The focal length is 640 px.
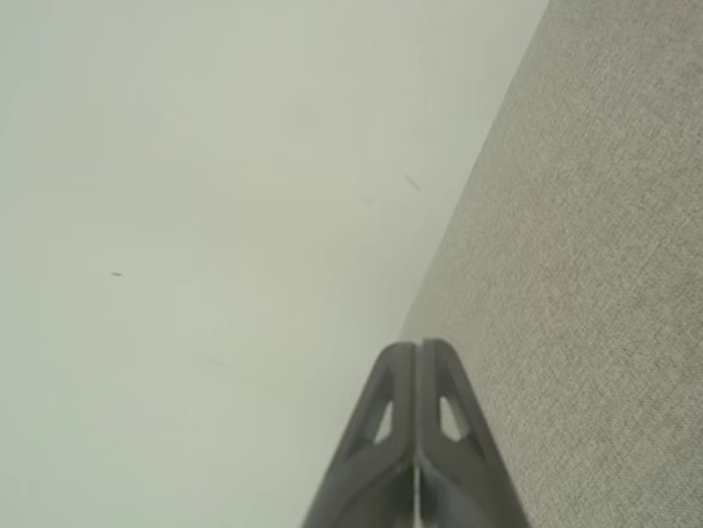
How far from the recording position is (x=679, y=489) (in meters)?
0.168

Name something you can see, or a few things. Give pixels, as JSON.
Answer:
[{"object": "wall", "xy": [304, 55]}]

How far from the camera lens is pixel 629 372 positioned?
0.206m

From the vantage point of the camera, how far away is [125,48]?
1.695 ft

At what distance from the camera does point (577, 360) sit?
240 millimetres
